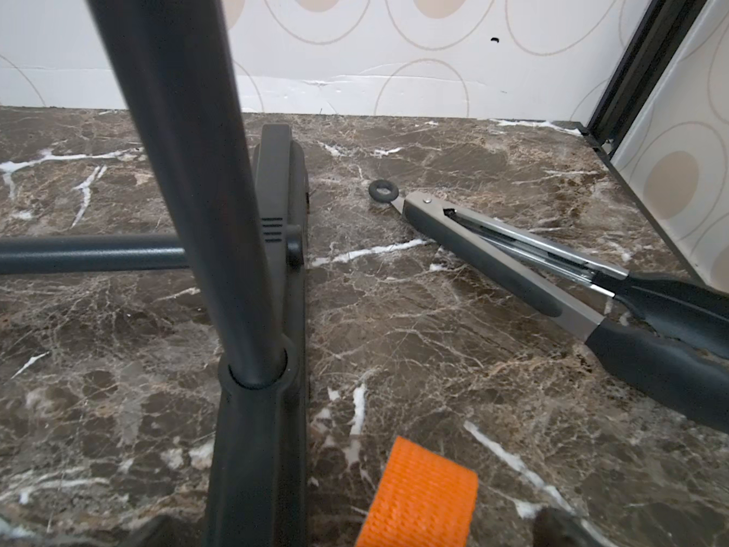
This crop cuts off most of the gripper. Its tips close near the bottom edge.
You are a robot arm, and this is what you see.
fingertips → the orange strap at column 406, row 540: 1.3 cm
